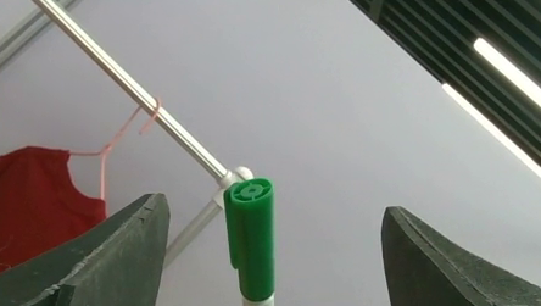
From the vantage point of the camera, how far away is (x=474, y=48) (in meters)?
2.932

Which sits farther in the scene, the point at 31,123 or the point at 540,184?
the point at 31,123

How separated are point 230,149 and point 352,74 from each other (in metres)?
0.248

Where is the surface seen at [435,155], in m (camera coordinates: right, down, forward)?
(0.277, 0.004, 0.882)

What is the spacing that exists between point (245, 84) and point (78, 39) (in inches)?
13.33

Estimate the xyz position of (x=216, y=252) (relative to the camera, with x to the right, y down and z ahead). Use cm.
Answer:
(-8.8, 16.2, 85.6)

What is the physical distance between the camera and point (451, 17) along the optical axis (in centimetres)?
287.7

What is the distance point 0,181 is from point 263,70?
45.4 centimetres

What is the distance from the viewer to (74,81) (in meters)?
0.935

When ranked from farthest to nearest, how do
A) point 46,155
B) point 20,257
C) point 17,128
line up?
point 17,128 > point 46,155 > point 20,257

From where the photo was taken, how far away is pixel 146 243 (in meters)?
0.128

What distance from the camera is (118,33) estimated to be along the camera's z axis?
94.7 cm

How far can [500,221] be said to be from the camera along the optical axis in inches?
33.65

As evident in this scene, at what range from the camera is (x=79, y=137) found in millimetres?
915

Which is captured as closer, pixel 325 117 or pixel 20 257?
pixel 20 257

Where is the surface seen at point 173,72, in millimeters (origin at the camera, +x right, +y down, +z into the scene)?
(-171, -142, 929)

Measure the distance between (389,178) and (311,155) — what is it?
0.444ft

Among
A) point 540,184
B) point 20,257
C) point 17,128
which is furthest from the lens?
point 17,128

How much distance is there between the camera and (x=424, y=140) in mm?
888

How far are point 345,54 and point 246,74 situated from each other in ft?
0.581

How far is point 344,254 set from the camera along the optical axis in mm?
853

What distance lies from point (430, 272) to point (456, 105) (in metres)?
0.855

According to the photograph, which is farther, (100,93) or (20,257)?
(100,93)
